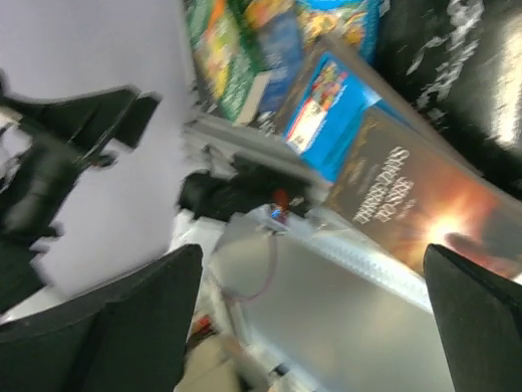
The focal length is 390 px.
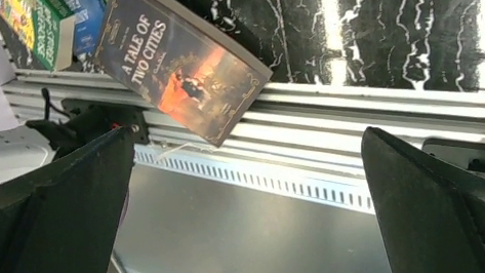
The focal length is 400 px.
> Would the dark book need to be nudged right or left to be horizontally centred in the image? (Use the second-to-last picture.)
left
